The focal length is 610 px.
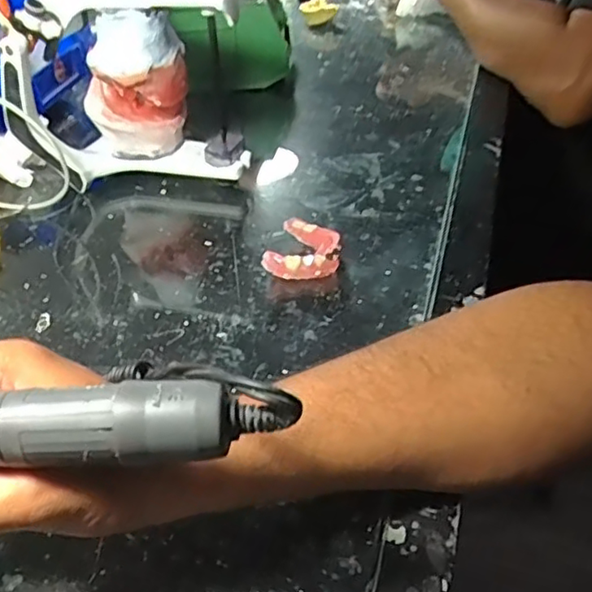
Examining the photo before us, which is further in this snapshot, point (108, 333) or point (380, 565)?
point (108, 333)

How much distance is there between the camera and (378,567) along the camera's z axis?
0.273 m

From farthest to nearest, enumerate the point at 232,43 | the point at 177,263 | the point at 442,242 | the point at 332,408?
1. the point at 232,43
2. the point at 177,263
3. the point at 442,242
4. the point at 332,408

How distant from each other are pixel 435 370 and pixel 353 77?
51.2cm

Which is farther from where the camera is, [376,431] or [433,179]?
[433,179]

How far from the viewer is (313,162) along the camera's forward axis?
0.564m

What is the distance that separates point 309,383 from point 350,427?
0.085 feet

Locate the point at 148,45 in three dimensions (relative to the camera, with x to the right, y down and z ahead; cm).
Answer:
(-11.3, -18.8, 47.9)

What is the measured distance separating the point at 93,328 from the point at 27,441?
22.3 cm

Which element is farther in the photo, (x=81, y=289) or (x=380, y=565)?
(x=81, y=289)

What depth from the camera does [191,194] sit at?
1.787ft

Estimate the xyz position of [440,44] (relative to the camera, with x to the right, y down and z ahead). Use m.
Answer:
(0.161, -0.284, 0.764)

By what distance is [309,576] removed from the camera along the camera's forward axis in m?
0.267

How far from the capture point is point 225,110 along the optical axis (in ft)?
2.255

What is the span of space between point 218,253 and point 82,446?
29.1cm

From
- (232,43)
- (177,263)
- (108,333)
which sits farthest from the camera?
(232,43)

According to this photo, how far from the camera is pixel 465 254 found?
456mm

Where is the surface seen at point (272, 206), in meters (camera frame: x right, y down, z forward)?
(-0.021, -0.071, 0.513)

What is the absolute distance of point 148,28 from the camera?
18.54 inches

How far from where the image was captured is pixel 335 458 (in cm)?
25.6

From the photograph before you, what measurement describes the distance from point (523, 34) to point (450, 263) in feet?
1.080

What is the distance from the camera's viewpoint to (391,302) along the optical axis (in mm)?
415

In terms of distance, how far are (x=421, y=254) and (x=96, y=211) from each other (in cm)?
28.4
